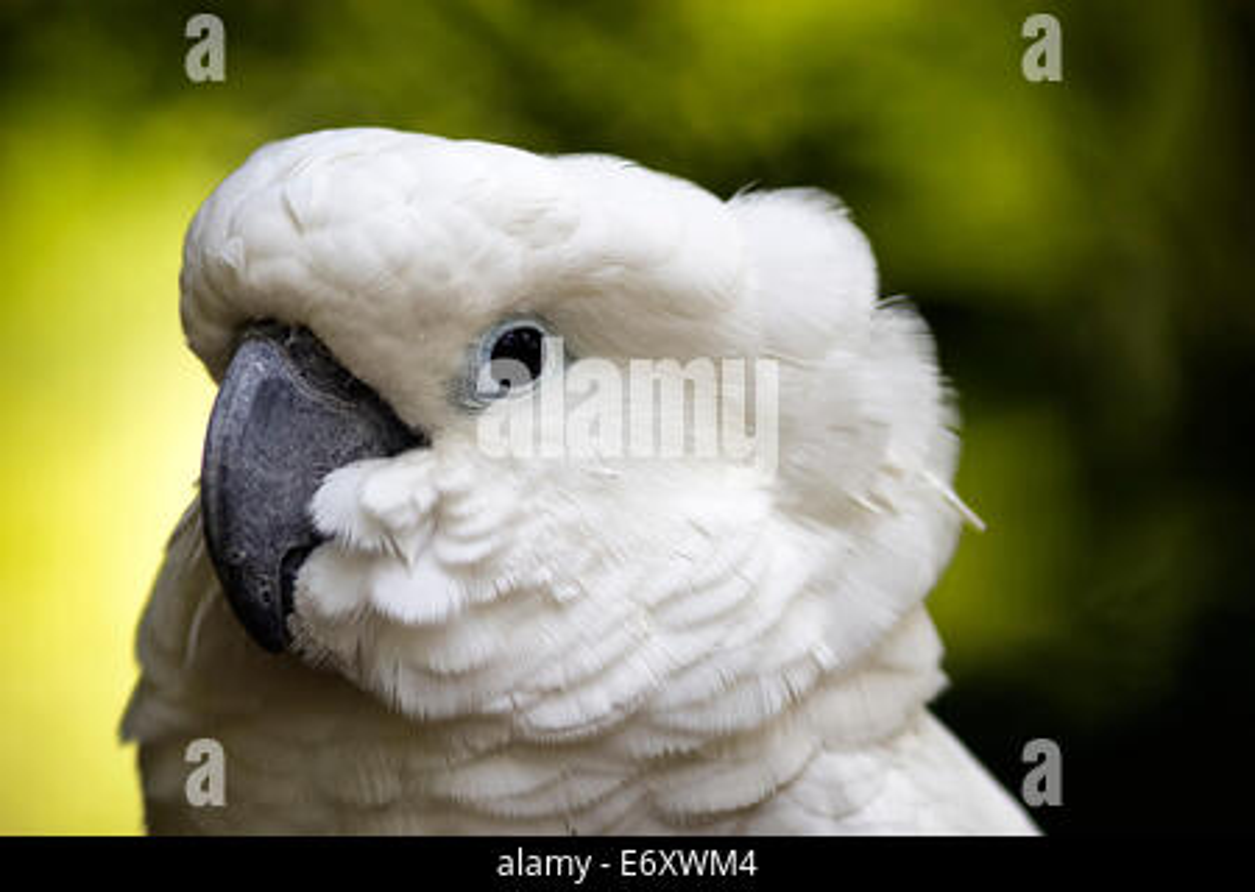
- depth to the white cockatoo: 269 millimetres
